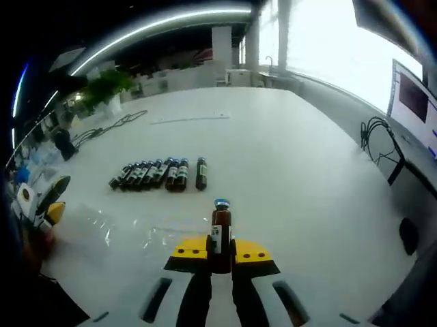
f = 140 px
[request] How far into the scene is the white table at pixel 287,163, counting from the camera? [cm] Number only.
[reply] 27.1
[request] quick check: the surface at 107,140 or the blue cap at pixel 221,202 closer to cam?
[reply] blue cap at pixel 221,202
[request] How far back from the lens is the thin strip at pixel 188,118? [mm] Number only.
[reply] 464
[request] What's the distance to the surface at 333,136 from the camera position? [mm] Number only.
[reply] 371
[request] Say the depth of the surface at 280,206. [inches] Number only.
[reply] 7.8
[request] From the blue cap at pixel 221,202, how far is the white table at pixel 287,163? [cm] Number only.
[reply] 20.1
